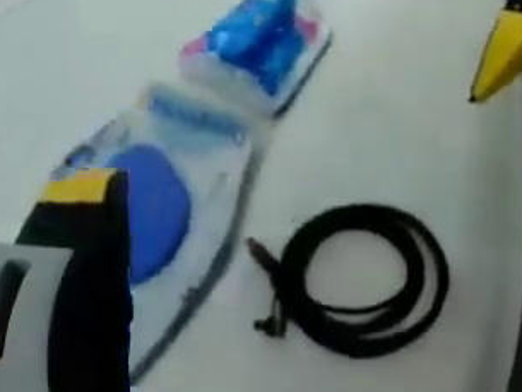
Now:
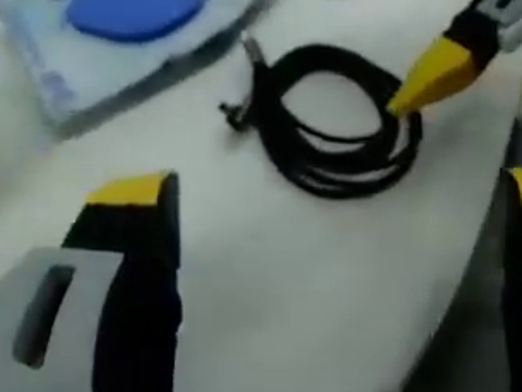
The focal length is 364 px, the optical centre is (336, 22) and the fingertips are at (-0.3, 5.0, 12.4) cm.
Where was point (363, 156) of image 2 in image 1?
[395, 313]
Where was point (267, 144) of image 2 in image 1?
[308, 331]
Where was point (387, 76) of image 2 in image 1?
[397, 213]
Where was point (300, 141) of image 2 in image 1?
[335, 322]
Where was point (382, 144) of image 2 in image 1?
[411, 293]
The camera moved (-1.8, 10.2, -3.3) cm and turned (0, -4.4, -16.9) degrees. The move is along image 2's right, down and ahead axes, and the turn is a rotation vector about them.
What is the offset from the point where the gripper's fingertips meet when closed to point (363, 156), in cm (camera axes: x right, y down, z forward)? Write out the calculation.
Same point in image 1: (395, 313)
Lens distortion: too large to triangulate
Estimated depth ≈ 19.7 cm
Right of the camera ≈ 1.5 cm
Down from the camera ≈ 7.6 cm
Offset = (right, down, depth) - fingertips = (1.5, 7.6, 19.7) - (-0.3, 5.0, 12.4) = (1.8, 2.6, 7.3) cm
Between the fingers? no
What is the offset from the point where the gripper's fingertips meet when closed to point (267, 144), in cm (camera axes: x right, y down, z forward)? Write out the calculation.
Same point in image 1: (308, 331)
Lens distortion: too large to triangulate
Estimated depth ≈ 18.2 cm
Right of the camera ≈ -3.6 cm
Down from the camera ≈ 6.4 cm
Offset = (right, down, depth) - fingertips = (-3.6, 6.4, 18.2) - (-0.3, 5.0, 12.4) = (-3.3, 1.4, 5.8) cm
Between the fingers? no
